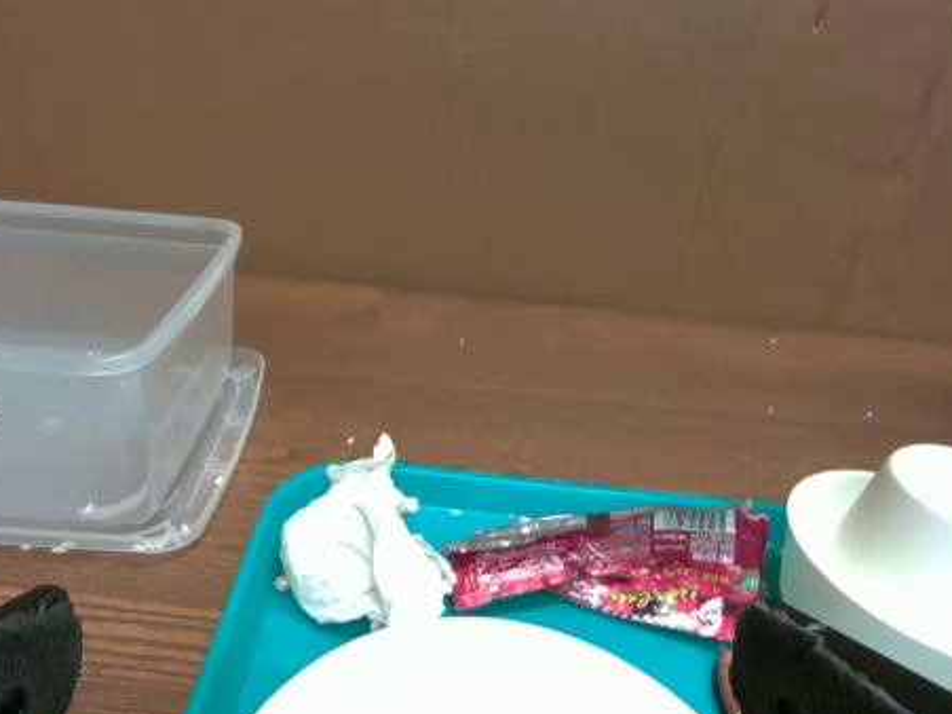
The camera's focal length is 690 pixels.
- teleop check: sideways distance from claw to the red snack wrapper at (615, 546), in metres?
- I'd say 0.094 m to the right.
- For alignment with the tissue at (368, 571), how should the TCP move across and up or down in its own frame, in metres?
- Go 0.016 m to the left and 0.124 m down.
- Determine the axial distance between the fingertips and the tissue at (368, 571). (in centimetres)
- About 15.1 cm along the axis.
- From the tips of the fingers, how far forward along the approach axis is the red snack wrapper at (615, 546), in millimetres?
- Roughly 175 mm ahead of the tips.
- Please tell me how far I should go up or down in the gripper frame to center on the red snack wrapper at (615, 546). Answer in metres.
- It's 0.131 m down in the gripper's frame.
